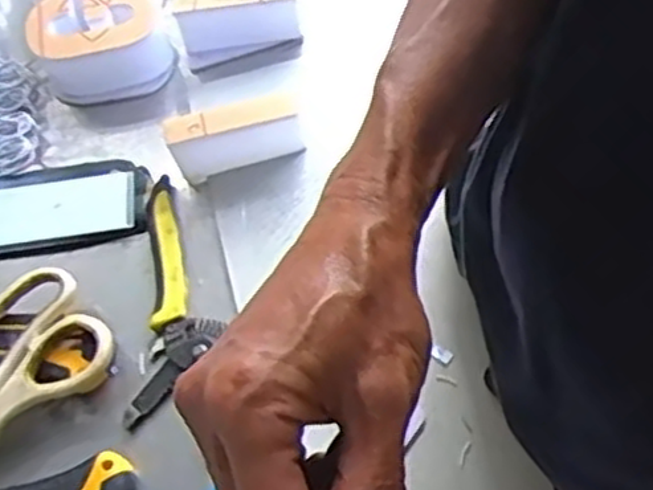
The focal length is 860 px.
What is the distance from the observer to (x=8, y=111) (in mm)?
601

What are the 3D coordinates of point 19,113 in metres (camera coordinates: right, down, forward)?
(-0.203, -0.089, 0.600)

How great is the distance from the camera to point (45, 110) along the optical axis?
0.611 meters

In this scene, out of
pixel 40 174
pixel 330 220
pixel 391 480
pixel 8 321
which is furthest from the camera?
pixel 40 174

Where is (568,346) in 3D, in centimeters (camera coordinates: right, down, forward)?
(9.4, 3.9, 32.4)

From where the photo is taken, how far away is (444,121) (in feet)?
1.083

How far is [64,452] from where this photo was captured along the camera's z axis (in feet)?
1.636

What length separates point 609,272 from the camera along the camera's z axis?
0.977ft

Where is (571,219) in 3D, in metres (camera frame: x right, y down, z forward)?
(0.090, -0.009, 0.305)

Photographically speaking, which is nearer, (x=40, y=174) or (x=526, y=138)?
(x=526, y=138)

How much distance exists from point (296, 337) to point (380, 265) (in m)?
0.038

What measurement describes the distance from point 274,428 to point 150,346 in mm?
272

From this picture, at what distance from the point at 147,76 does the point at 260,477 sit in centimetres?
39.9

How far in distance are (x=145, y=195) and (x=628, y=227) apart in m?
0.354

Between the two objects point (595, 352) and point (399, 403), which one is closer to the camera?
point (399, 403)

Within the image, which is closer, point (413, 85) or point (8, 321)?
point (413, 85)

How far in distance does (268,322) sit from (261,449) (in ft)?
0.130

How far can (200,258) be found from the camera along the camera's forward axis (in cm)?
54.2

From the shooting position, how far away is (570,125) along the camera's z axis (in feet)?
0.974

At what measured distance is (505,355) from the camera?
376mm

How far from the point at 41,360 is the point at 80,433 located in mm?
46

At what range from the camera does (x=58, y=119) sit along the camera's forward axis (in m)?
0.607

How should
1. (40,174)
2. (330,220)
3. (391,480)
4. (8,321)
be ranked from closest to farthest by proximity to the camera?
1. (391,480)
2. (330,220)
3. (8,321)
4. (40,174)
